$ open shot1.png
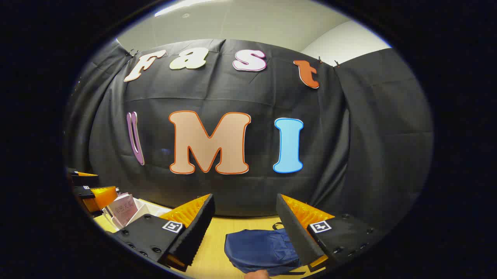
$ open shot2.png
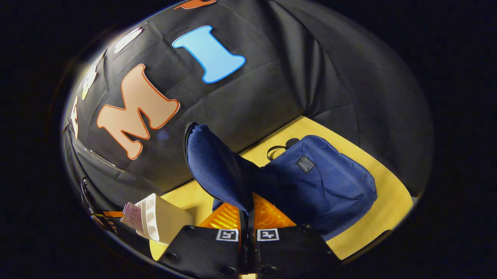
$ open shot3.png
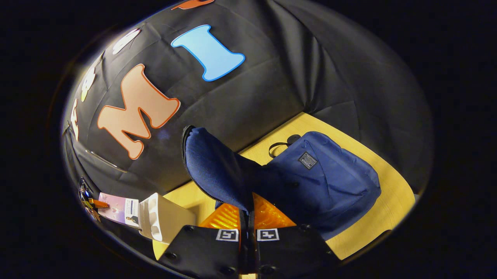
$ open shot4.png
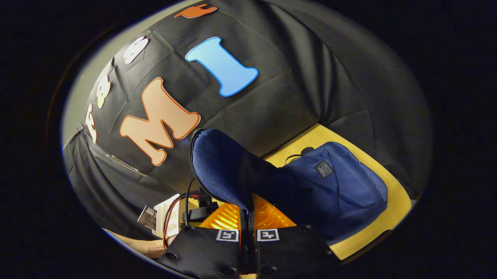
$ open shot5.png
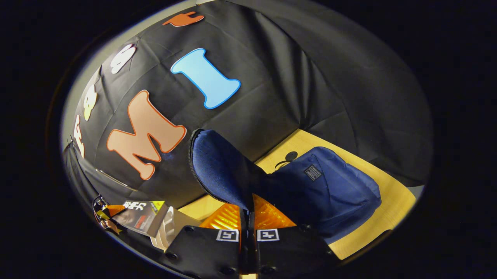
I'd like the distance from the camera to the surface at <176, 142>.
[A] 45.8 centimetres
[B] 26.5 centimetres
[A] 45.8 centimetres

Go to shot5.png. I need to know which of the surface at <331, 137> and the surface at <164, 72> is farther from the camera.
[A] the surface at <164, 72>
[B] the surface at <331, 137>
[B] the surface at <331, 137>

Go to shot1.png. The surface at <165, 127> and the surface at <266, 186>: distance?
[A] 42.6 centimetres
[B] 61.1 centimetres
[B] 61.1 centimetres

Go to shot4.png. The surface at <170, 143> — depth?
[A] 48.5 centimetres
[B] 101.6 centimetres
[A] 48.5 centimetres

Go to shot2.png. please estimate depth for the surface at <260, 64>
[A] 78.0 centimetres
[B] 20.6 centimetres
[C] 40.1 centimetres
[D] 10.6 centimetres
[C] 40.1 centimetres

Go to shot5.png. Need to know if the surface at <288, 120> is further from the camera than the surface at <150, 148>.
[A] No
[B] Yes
[B] Yes

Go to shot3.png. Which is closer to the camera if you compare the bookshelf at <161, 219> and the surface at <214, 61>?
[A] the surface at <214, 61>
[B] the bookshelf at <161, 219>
[B] the bookshelf at <161, 219>

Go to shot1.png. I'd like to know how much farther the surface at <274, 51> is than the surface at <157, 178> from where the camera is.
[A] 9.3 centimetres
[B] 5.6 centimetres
[A] 9.3 centimetres

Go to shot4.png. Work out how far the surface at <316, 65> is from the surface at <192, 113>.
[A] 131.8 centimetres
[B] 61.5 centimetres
[B] 61.5 centimetres

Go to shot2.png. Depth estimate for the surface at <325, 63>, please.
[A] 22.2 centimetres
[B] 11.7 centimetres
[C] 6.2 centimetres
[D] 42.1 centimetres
[D] 42.1 centimetres

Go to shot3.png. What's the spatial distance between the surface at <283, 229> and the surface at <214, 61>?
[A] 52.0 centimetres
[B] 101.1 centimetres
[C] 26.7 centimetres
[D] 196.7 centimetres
[A] 52.0 centimetres

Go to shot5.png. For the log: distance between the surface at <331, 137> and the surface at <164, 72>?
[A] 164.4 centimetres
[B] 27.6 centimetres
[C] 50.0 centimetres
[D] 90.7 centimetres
[D] 90.7 centimetres

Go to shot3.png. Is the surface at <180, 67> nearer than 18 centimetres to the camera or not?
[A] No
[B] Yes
[A] No

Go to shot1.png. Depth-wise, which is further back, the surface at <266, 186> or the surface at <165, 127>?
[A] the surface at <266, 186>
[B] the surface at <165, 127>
[A] the surface at <266, 186>

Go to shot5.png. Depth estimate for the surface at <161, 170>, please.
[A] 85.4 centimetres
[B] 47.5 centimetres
[B] 47.5 centimetres

